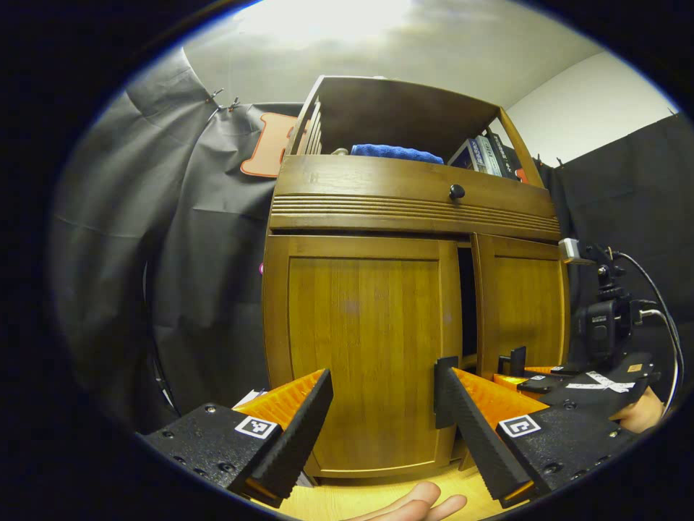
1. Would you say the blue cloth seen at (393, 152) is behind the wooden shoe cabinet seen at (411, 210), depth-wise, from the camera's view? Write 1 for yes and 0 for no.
1
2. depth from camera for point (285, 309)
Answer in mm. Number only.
277
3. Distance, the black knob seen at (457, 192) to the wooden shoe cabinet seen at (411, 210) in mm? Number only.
81
